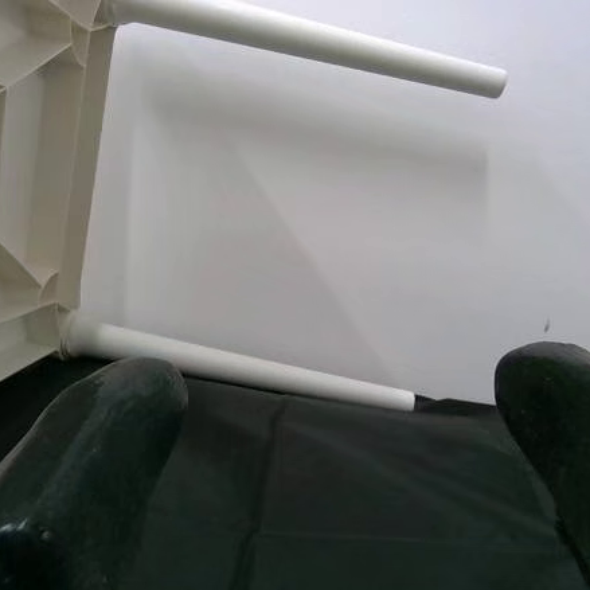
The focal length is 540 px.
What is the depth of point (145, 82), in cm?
55.3
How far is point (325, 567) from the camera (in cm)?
26.7
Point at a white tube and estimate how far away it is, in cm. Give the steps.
Position in the image: (85, 336)
Edges: (62, 332), (408, 391)
Size in the image = √((408 − 62)² + (391 − 332)²) = 351 px
Actual size ≈ 37.2 cm
Depth = focal length × actual size ÷ size in the image = 540 × 37.2 ÷ 351 = 57.2 cm
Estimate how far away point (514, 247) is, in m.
0.569
